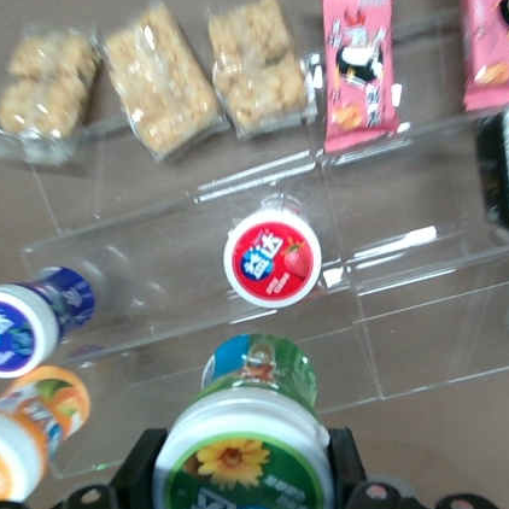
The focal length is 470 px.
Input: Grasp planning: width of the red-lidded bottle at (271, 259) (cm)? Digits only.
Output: 5.4
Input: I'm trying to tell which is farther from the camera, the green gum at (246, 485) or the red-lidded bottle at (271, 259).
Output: red-lidded bottle
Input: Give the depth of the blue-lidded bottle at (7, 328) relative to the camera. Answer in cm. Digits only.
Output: 27.2
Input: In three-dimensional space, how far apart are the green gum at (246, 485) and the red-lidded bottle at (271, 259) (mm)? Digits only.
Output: 149
